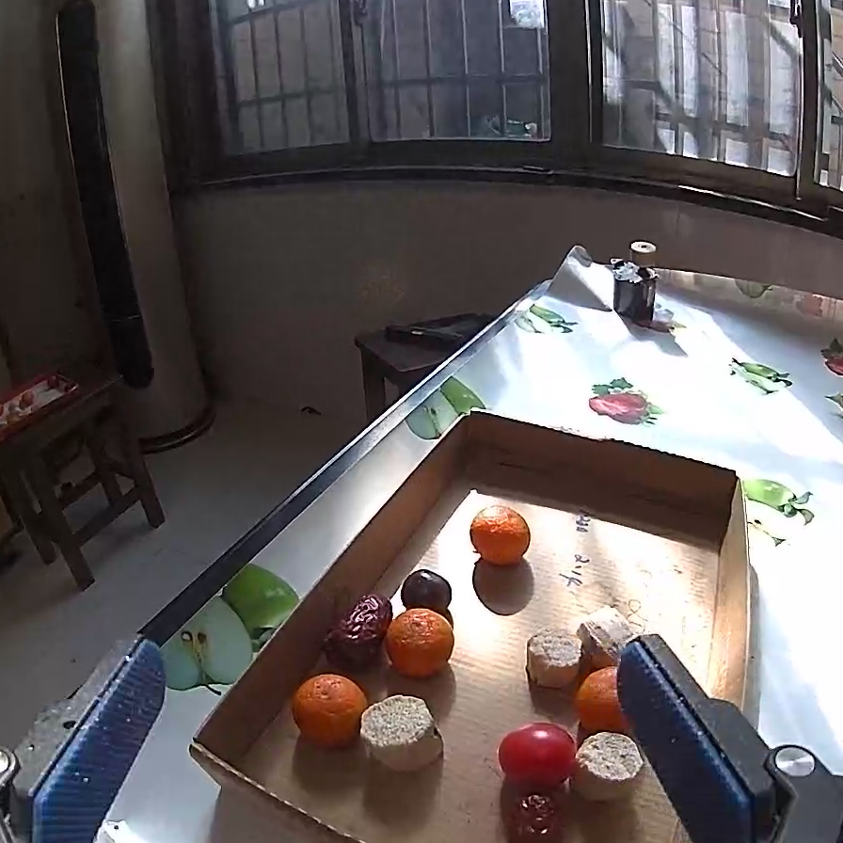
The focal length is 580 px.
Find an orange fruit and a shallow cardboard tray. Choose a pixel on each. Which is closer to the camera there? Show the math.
Orange fruit: pixel (419, 641), depth ≈ 26.5 cm
Shallow cardboard tray: pixel (638, 531), depth ≈ 35.0 cm
Comparison: 26.5 < 35.0
Closer to the camera: orange fruit
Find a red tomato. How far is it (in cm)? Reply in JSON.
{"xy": [533, 752], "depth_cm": 21.0}
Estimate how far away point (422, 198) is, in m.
1.440
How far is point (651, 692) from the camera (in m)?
0.093
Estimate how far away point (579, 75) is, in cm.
117.3
